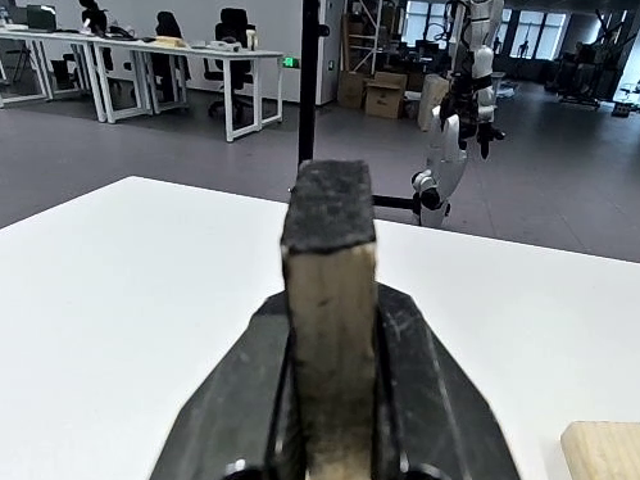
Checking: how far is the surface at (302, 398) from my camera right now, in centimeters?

6.4 cm, roughly.

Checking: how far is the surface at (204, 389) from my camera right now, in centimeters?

6.2 cm, roughly.

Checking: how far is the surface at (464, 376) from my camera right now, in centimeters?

6.1 cm, roughly.

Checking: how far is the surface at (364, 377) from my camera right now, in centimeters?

6.2 cm, roughly.

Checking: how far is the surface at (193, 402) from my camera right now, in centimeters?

6.1 cm, roughly.

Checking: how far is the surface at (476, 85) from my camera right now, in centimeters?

140.8 cm, roughly.

